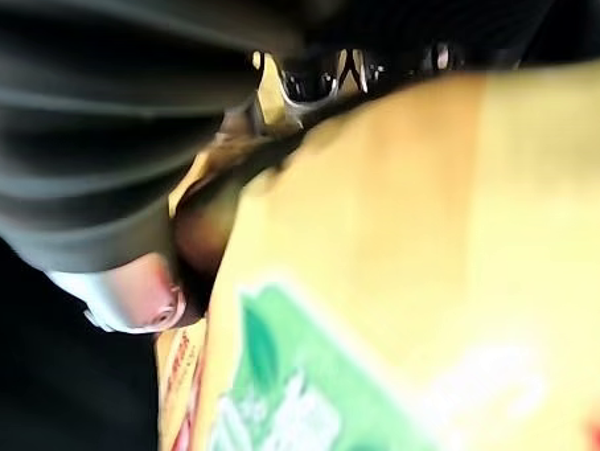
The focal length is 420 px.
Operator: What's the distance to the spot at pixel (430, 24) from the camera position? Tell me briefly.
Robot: Close to 10.8 cm.
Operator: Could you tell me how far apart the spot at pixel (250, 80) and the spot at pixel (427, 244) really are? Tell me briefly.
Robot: Just about 4.4 cm.
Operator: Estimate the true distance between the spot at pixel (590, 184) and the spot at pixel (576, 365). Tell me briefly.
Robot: 3.0 cm
